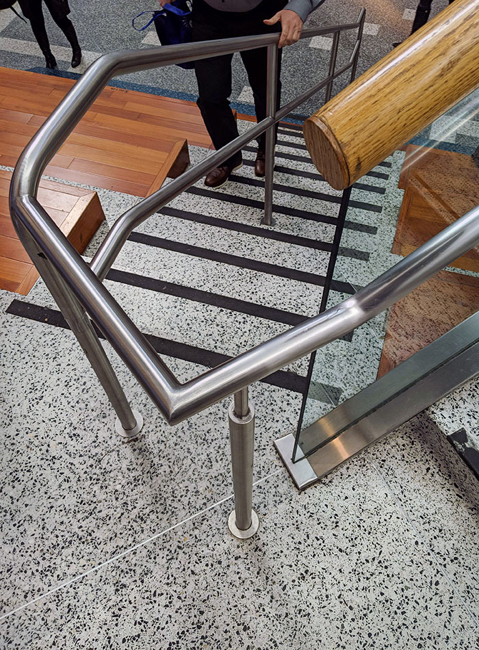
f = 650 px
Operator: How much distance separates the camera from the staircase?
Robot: 2.08 m
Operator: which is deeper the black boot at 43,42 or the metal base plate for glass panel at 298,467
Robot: The black boot
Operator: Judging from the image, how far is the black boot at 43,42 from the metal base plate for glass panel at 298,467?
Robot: 3.24 m
